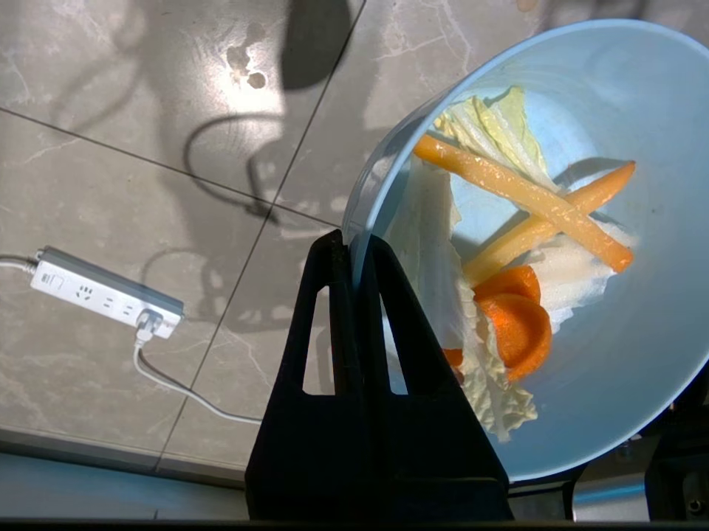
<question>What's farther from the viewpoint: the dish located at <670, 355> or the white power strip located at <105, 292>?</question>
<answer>white power strip</answer>
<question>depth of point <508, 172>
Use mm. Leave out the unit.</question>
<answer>143</answer>
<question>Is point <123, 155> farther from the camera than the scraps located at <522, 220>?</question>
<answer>yep</answer>
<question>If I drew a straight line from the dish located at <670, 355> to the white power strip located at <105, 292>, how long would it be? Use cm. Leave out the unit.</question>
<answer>68.1</answer>
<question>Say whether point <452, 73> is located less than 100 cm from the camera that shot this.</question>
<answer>yep</answer>
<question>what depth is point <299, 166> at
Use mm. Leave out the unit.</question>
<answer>636</answer>
